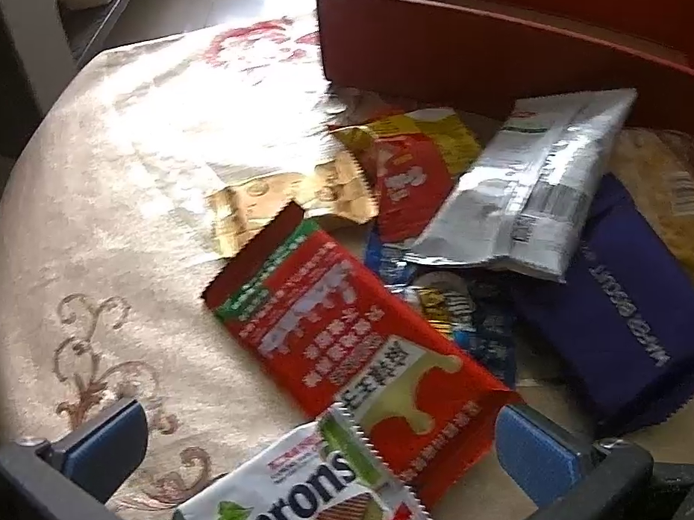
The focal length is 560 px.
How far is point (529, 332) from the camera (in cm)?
22.2
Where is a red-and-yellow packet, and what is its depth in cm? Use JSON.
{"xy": [295, 296], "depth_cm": 21.9}
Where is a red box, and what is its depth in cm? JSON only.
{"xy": [469, 17], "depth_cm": 26.2}
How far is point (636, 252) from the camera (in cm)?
20.5
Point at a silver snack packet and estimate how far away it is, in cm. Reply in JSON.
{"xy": [515, 212], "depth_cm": 20.8}
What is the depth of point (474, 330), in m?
0.209
